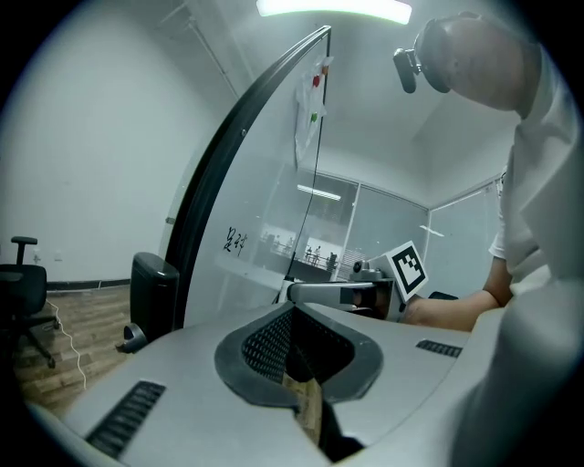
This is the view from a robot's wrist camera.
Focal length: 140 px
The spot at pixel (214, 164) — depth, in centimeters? about 8.4 cm
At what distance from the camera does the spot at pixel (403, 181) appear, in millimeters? about 1780 mm
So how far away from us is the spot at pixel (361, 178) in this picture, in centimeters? about 190.0 cm
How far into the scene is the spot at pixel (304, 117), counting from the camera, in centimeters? about 23.3 cm
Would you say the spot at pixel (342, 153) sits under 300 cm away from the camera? yes
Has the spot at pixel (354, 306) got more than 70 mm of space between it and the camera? yes
